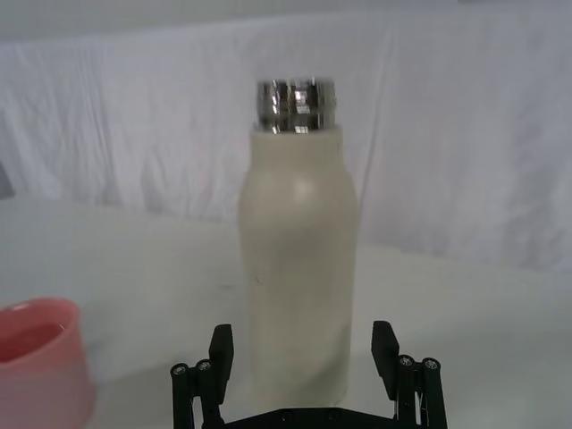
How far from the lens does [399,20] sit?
0.447 metres

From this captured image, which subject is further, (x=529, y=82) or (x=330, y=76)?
(x=330, y=76)

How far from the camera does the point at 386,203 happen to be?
53.6 centimetres

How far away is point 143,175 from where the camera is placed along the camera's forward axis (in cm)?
69.4

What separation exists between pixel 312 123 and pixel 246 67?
42.5 centimetres

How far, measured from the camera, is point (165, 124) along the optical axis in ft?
2.073

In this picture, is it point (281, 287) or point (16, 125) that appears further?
point (16, 125)

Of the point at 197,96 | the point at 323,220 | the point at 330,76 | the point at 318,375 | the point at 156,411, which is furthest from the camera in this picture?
the point at 197,96

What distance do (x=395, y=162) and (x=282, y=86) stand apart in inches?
15.13

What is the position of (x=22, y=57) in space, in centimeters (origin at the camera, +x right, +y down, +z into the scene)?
(-53.0, -32.4, 69.5)

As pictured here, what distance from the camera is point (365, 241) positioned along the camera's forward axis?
0.570m

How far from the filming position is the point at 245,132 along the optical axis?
0.581 m

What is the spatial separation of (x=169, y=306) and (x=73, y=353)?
6.11 inches

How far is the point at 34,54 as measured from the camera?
68.2cm

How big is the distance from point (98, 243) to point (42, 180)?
41.2 cm

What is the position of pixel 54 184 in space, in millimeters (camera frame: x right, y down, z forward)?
(-533, -81, 796)

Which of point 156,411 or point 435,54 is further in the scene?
point 435,54

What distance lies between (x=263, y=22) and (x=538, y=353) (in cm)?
52.3

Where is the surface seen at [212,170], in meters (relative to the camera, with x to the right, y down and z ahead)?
(-0.137, -0.090, 0.632)

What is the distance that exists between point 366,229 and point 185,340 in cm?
33.6

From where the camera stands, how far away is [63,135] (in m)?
0.731

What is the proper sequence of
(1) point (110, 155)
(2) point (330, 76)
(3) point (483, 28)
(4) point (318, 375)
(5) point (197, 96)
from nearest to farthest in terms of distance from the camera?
(4) point (318, 375) < (3) point (483, 28) < (2) point (330, 76) < (5) point (197, 96) < (1) point (110, 155)

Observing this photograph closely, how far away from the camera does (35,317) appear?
9.81 inches
